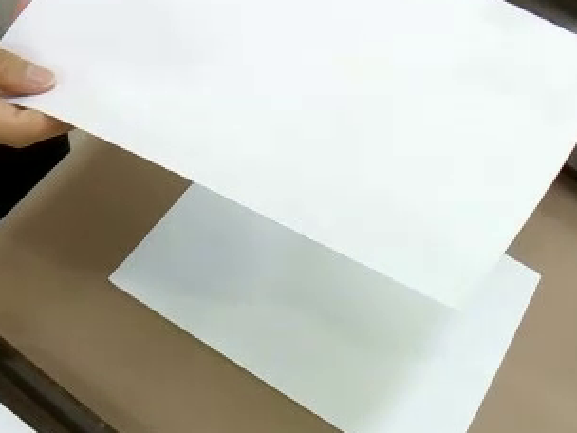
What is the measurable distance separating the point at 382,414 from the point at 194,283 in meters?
0.181

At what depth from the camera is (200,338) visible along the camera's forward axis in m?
0.514

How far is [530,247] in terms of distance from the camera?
59.3cm

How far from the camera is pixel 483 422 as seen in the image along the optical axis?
498mm

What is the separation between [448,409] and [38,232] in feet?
1.202

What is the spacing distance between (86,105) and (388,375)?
304mm

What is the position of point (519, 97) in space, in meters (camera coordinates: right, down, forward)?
(0.138, -0.074, 0.394)

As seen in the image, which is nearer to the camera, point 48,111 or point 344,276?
point 48,111

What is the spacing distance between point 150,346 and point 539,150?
0.314 m

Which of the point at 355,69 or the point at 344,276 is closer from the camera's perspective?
the point at 355,69

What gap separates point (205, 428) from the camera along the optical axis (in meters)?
0.475

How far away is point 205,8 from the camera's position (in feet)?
1.311

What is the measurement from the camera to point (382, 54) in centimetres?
40.0

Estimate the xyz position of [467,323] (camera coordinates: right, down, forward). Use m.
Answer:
(0.148, 0.086, 0.545)

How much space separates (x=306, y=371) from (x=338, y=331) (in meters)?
0.043

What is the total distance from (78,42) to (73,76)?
27 millimetres

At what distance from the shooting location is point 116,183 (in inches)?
23.17

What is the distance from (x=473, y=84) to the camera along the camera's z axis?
397mm

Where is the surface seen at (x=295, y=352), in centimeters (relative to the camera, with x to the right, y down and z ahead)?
(0.5, 10.3, 51.5)

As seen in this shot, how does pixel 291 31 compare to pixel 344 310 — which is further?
pixel 344 310

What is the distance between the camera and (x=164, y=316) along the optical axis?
0.521 m
